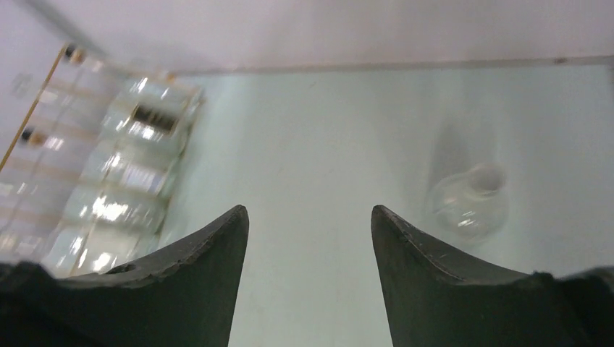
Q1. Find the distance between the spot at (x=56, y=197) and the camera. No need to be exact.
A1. 56cm

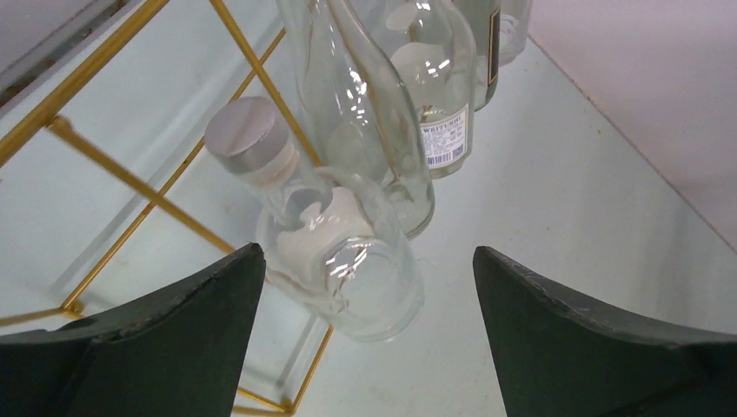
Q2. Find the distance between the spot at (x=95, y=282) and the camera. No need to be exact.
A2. 29cm

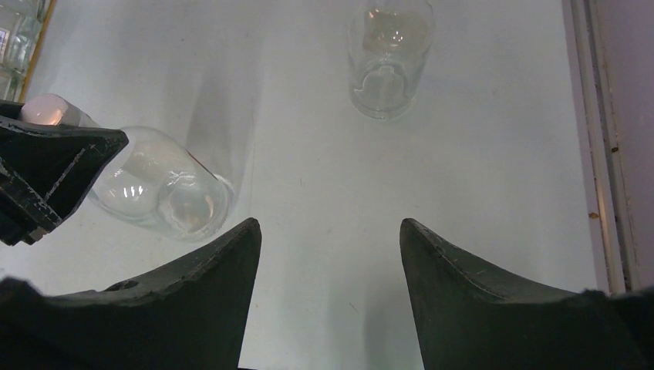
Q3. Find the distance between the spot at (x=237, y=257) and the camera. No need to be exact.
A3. 12cm

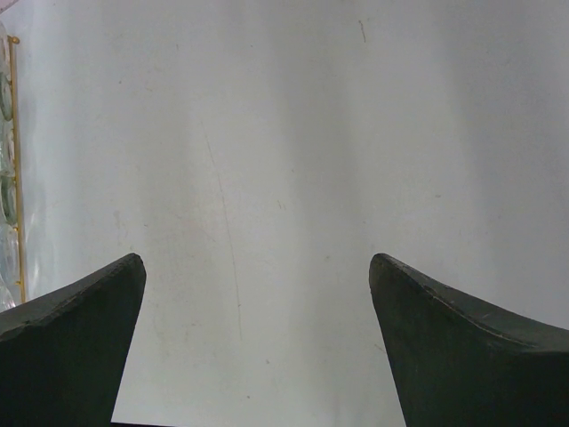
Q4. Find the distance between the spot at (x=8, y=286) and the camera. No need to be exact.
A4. 53cm

